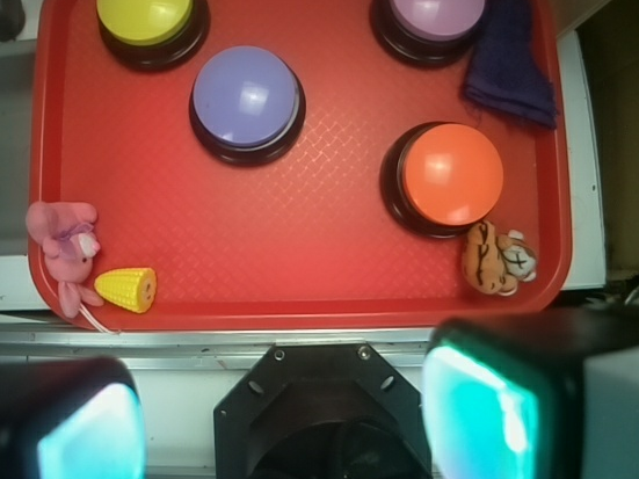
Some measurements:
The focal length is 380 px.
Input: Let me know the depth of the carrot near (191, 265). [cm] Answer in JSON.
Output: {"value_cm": null}
Input: What's the distance to the purple button near (246, 98) from the camera position? [cm] Answer in JSON.
Output: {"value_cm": 25.6}
